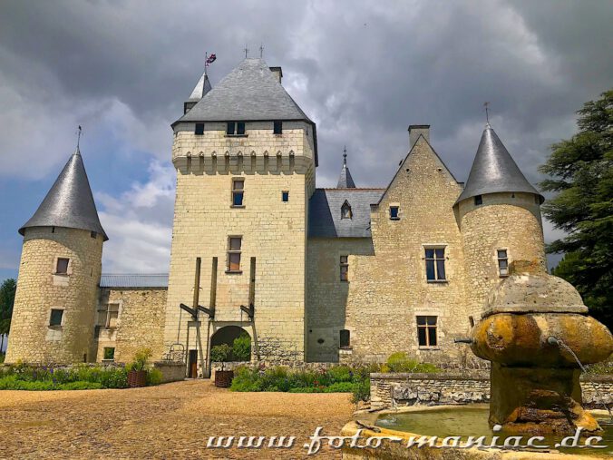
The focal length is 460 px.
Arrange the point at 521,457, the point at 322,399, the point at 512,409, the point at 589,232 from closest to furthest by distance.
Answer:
1. the point at 521,457
2. the point at 512,409
3. the point at 322,399
4. the point at 589,232

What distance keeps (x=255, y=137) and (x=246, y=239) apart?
14.8 ft

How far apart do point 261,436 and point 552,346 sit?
403 cm

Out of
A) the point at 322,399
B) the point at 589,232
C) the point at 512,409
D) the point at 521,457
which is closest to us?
the point at 521,457

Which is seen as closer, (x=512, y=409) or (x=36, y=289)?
(x=512, y=409)

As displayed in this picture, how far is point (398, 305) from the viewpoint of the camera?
761 inches

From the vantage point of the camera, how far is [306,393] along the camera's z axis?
11.9 meters

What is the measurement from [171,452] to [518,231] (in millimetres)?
15934

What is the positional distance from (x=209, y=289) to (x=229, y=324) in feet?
5.32

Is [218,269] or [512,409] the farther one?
[218,269]

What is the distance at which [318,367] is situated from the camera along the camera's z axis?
47.0 feet

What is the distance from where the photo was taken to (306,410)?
894 centimetres

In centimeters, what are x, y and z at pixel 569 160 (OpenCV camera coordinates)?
(1101, -293, 1909)

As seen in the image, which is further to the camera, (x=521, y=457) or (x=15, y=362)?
(x=15, y=362)

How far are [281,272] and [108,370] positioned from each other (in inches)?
282

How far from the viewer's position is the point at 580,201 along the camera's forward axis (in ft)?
57.8

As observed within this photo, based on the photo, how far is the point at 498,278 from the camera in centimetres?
1753

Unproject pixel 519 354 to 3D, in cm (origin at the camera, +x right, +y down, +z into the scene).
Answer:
(193, 113, 413)

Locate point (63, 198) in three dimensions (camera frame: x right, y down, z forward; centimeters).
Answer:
(-1109, -145, 2073)

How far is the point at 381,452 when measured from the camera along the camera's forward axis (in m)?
3.70

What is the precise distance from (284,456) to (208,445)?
45.6 inches

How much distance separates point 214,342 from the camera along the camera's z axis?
18.9 metres

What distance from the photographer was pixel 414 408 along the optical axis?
598cm
